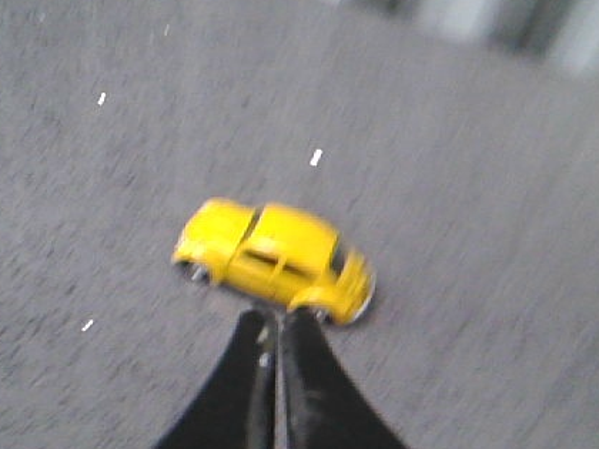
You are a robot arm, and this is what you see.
Prompt: What's the horizontal offset of the yellow beetle at (273, 251) from the tool tip in this view?
Response: 0.1cm left

